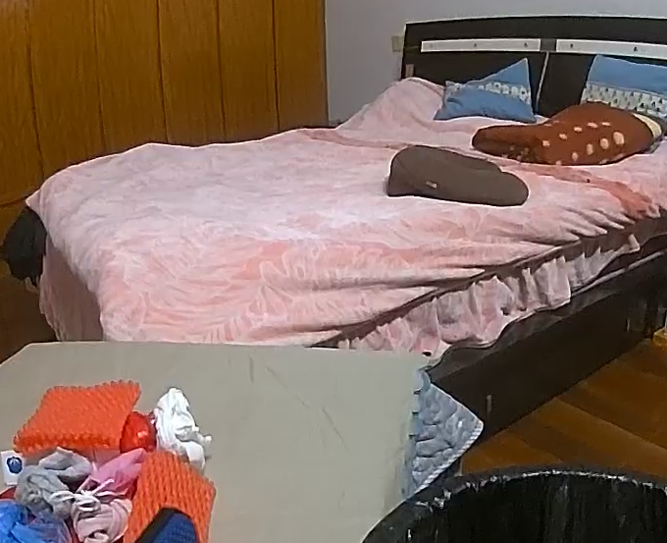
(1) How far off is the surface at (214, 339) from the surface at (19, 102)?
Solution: Approximately 2.72 meters
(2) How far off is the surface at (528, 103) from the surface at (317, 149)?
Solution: Approximately 0.97 meters
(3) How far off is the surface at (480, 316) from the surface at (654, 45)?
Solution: Approximately 1.54 meters
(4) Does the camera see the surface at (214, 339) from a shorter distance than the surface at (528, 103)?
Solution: Yes
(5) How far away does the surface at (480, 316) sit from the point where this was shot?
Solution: Approximately 1.20 meters
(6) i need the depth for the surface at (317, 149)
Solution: Approximately 2.14 meters
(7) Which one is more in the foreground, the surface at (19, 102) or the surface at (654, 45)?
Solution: The surface at (654, 45)
